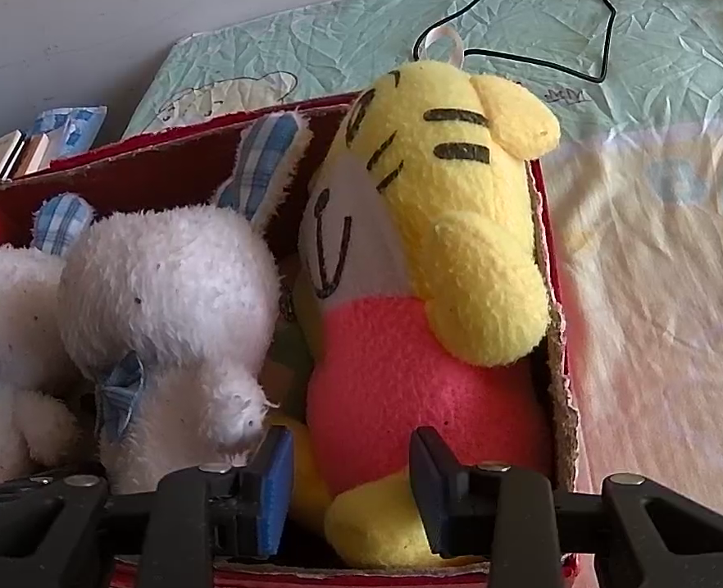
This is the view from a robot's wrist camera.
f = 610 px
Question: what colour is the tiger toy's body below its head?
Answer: Pinkish red

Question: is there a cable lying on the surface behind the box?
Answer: Yes, a thin black cable is lying on the cloth behind the box.

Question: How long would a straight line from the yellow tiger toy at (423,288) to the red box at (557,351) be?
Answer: ~4.3 cm

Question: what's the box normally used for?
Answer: It's normally used for holding and storing things.

